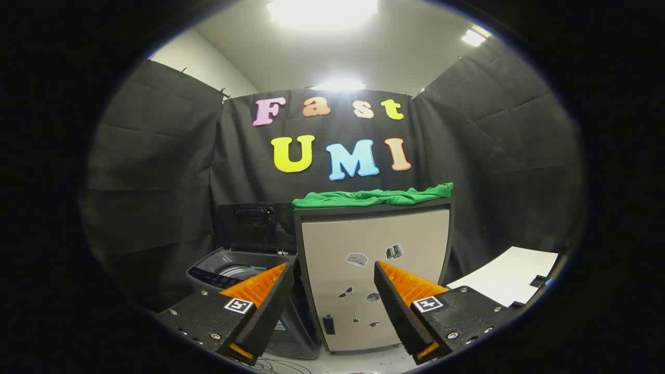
the beige cabinet depth estimate	35.5 centimeters
depth order pixel (291, 126) vs pixel (228, 266) - farther	pixel (291, 126)
